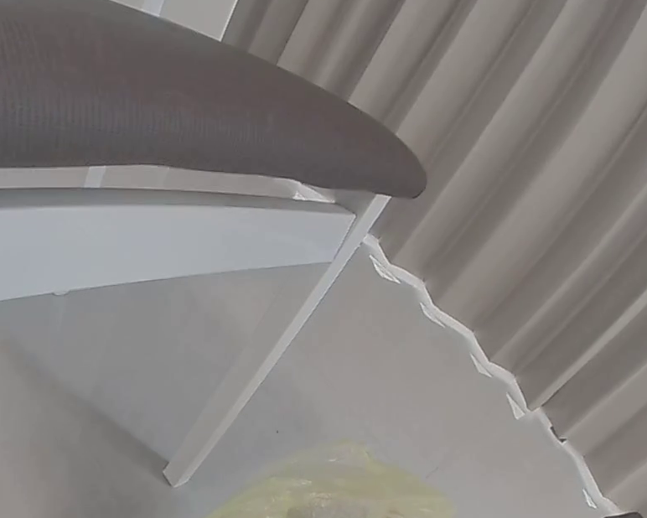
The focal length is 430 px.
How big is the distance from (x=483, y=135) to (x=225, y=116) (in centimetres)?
135.2

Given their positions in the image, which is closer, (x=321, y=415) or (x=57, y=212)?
(x=57, y=212)

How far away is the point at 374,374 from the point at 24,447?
73.2cm

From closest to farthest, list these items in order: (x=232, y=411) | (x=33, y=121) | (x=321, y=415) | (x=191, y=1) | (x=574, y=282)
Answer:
(x=33, y=121)
(x=232, y=411)
(x=321, y=415)
(x=574, y=282)
(x=191, y=1)

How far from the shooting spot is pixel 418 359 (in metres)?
1.139

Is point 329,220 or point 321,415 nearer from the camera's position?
point 329,220

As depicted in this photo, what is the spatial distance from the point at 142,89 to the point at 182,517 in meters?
0.492

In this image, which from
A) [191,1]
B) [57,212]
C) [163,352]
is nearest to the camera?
[57,212]

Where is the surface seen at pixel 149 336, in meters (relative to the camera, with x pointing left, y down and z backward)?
(0.279, 0.122, -0.659)

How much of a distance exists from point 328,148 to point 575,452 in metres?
1.484

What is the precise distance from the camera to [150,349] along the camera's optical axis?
2.090 ft

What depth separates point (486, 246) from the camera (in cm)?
135.6

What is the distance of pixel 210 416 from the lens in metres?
0.420

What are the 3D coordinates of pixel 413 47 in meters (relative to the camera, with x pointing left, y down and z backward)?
(-0.334, -0.727, -1.515)

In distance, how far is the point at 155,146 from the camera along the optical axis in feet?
0.409

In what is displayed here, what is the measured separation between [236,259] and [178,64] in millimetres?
124

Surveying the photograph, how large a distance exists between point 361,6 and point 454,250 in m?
0.919

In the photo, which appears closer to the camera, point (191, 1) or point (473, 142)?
point (473, 142)

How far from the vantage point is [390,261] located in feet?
5.043

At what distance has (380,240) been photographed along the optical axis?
5.331 ft

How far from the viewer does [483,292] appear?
1.408 m

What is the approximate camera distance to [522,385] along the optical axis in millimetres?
1322

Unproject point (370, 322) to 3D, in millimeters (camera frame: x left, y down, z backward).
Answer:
(-125, 161, -1152)
